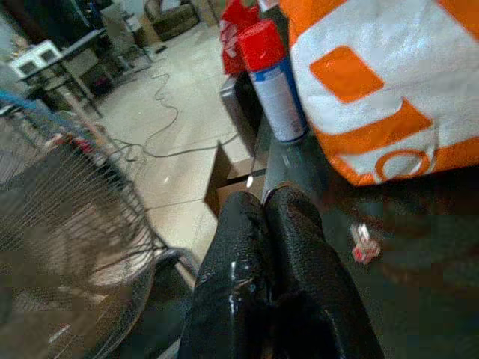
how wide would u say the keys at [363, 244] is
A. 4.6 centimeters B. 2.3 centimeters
B. 2.3 centimeters
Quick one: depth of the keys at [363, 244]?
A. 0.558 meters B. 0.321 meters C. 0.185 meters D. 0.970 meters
B. 0.321 meters
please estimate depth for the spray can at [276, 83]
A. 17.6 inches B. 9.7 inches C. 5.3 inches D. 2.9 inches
A. 17.6 inches
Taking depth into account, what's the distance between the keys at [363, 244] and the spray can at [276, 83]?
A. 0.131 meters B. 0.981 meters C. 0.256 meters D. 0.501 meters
C. 0.256 meters
